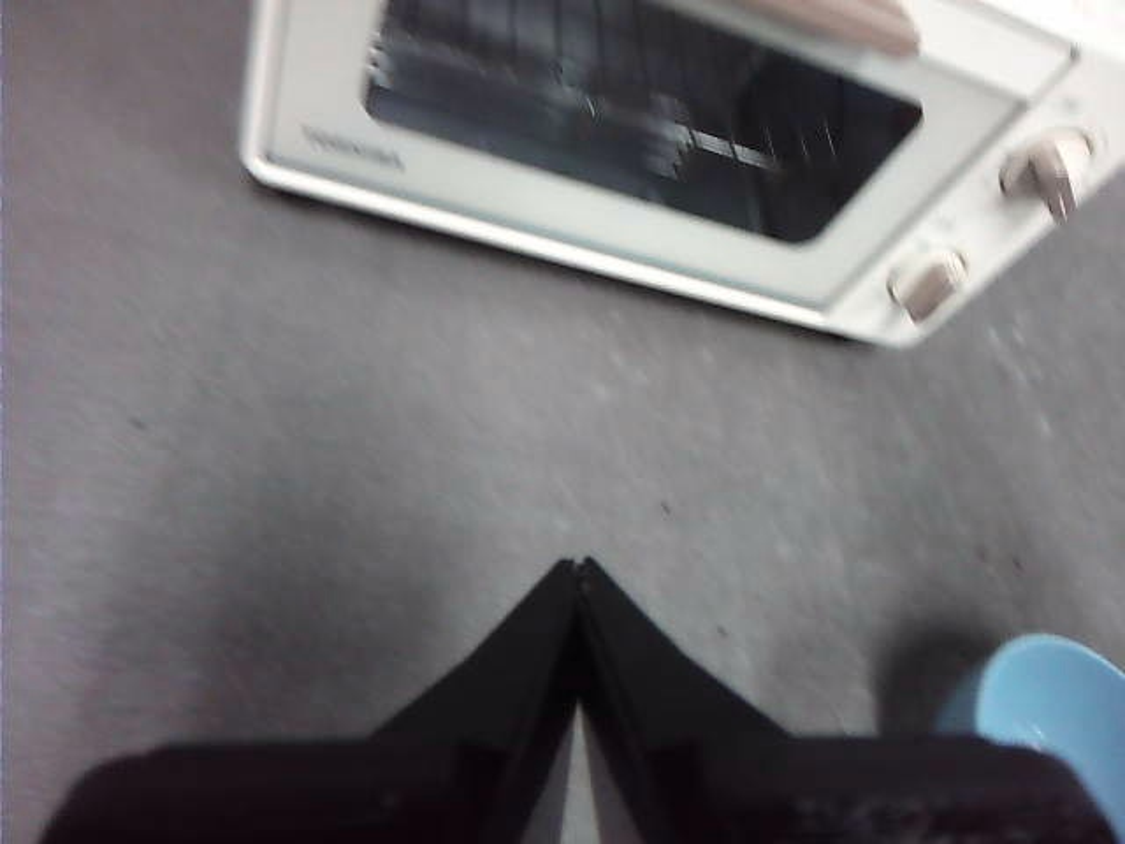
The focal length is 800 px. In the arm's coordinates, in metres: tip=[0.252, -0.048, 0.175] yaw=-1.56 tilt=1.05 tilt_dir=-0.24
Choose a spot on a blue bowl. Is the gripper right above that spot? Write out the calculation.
Blue bowl: pixel (1048, 695)
Going straight down, the gripper lands at: (376, 794)
Gap right in the image ~ 0.278 m
Gap up in the image ~ 0.055 m
Image right, in the arm's axes = (cos(yaw), sin(yaw)) = (cos(-1.56), sin(-1.56)) = (0.011, -1.000)
Image up, in the arm's axes = (-sin(yaw), cos(yaw)) = (1.000, 0.011)
Move = gap right * image right + gap up * image up = 0.278 * (0.011, -1.000) + 0.055 * (1.000, 0.011) = (0.058, -0.277) m
Target = tip + move = (0.252, -0.048) + (0.058, -0.277) = (0.310, -0.325) m
Distance to move = sqrt(0.058**2 + (-0.277)**2) = 0.283 m
Lined up (within 0.02 m)? 0.283 >= 0.02, so no
